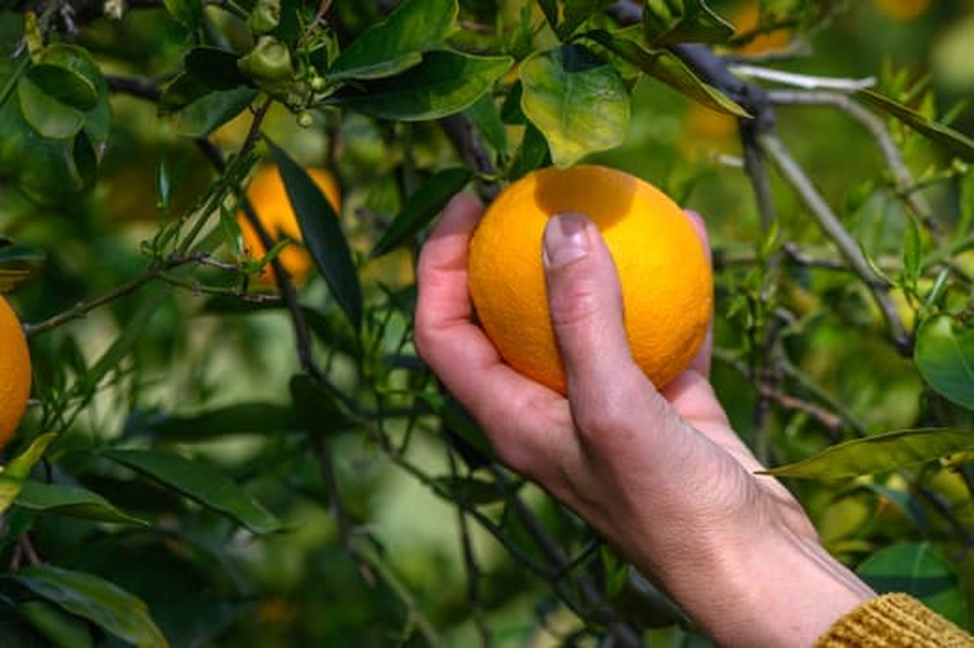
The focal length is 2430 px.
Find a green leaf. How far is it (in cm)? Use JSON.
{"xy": [321, 234], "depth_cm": 84.3}
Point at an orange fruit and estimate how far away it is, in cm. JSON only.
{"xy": [634, 250], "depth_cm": 75.6}
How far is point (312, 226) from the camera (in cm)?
83.6
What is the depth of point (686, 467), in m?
0.746
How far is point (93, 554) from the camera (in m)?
0.904
